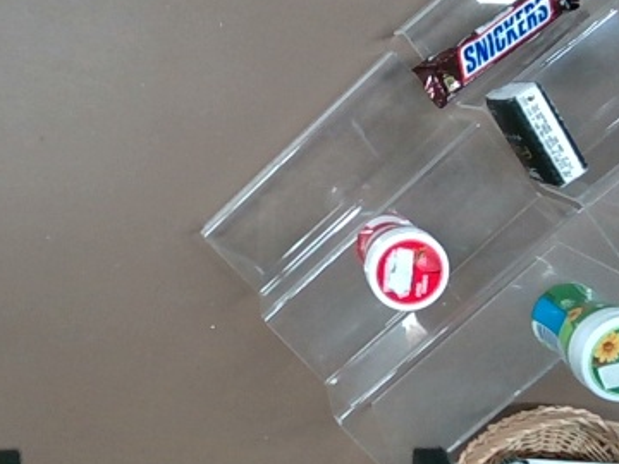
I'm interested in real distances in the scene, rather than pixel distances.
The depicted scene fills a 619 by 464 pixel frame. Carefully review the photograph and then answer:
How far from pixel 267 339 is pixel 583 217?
0.289 meters

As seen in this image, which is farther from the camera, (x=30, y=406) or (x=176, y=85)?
(x=30, y=406)

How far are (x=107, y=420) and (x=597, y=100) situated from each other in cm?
52.8

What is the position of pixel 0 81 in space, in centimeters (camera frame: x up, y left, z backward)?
(13.2, 27.0, -58.0)

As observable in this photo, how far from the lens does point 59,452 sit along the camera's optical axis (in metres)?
0.642

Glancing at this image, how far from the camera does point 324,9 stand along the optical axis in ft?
1.906

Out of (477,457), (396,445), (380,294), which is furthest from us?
(477,457)

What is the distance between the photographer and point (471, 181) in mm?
613

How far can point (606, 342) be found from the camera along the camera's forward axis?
38.7 centimetres

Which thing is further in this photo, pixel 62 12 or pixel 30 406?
pixel 30 406

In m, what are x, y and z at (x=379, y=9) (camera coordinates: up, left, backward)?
(0.190, -0.059, -0.583)

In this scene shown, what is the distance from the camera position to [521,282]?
499 mm

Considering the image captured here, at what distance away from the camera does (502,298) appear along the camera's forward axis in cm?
50.8

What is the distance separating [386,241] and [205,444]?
13.37 inches

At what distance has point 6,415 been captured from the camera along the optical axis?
635 mm

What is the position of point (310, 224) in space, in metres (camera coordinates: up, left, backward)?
(0.007, 0.000, -0.614)

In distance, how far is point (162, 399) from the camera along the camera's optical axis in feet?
2.097

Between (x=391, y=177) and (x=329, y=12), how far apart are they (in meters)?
0.152

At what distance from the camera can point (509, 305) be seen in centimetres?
50.8

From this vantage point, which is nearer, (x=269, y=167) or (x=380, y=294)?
(x=380, y=294)

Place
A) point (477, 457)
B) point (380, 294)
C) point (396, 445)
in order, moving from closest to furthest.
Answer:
1. point (380, 294)
2. point (396, 445)
3. point (477, 457)

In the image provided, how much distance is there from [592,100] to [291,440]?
0.410m

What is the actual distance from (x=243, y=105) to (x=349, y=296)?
0.191m
